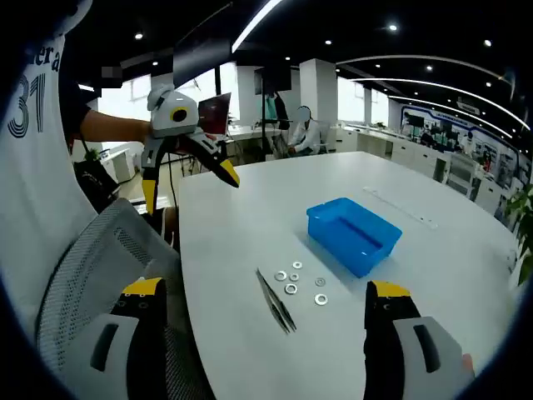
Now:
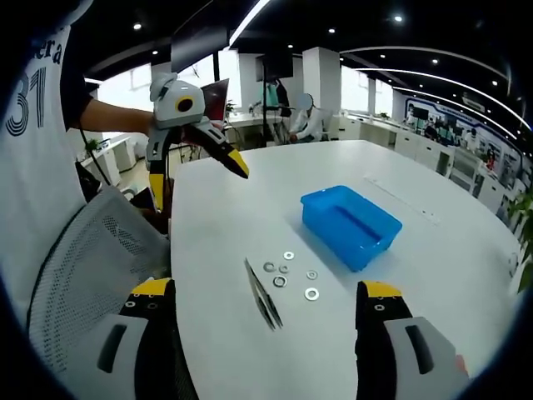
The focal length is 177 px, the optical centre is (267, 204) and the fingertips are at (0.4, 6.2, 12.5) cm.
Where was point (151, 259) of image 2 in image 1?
[162, 269]
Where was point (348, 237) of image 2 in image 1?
[351, 246]
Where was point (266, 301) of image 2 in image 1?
[280, 308]
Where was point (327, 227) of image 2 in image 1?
[332, 237]
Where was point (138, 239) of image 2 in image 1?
[148, 250]
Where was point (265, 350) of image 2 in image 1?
[279, 353]
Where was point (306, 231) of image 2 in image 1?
[311, 241]
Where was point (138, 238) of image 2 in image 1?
[148, 250]
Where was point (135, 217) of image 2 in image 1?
[145, 228]
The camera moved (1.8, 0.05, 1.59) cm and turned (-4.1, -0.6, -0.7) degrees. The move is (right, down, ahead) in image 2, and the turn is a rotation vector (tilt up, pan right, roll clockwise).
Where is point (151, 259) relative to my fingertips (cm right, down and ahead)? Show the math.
Same point in image 1: (162, 269)
Lens distortion: too large to triangulate
Estimated depth: about 24.9 cm
Right of the camera: about -20.1 cm
Down from the camera: about 9.7 cm
Offset = (right, down, depth) - fingertips = (-20.1, 9.7, 24.9) - (0.4, 6.2, 12.5) = (-20.5, 3.5, 12.4) cm
Would closing now pinch that exact spot? no
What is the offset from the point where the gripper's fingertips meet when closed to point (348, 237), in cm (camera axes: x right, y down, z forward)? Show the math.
Same point in image 1: (351, 246)
Lens distortion: small
With the camera's turn undone = (351, 246) rotated by (4.1, 0.6, 0.7) degrees = (352, 234)
Parallax in x = 352 - 348 = 4 px, too small to triangulate
Estimated depth: about 23.4 cm
Right of the camera: about 11.7 cm
Down from the camera: about 4.9 cm
Offset = (right, down, depth) - fingertips = (11.7, 4.9, 23.4) - (0.4, 6.2, 12.5) = (11.3, -1.3, 10.9) cm
Would closing now pinch that exact spot? no
